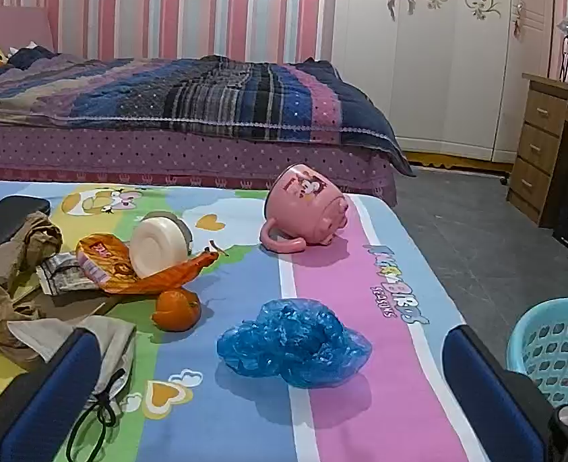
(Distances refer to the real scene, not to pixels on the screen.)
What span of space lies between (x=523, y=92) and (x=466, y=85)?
18.07 inches

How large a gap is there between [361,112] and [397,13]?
1491mm

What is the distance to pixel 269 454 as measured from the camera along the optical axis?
22.5cm

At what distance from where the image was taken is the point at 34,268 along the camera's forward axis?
35.8 centimetres

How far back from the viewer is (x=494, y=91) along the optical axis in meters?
2.418

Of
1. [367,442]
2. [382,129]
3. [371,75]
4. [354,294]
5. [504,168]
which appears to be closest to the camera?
[367,442]

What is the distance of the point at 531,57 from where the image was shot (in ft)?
7.565

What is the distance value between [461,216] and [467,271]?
565 mm

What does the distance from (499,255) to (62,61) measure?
117.67 inches

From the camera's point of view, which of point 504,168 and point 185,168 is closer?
point 185,168

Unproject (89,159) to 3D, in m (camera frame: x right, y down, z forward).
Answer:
(-0.604, -0.217, 1.183)

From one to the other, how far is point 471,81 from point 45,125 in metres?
2.444

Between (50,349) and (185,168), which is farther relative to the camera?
(185,168)

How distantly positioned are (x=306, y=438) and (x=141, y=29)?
3.249m

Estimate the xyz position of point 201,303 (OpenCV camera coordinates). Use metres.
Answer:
(-0.071, 0.063, 0.354)

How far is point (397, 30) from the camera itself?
2279 mm

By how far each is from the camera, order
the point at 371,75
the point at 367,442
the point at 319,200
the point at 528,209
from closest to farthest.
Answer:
the point at 367,442 < the point at 319,200 < the point at 528,209 < the point at 371,75

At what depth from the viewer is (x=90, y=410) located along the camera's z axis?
0.229 metres

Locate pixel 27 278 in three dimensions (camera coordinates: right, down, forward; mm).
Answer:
(-251, 50, 351)

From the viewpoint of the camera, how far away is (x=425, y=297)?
386 millimetres

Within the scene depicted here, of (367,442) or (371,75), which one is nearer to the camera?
(367,442)

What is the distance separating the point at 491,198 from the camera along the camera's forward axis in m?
2.156

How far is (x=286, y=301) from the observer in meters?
0.298
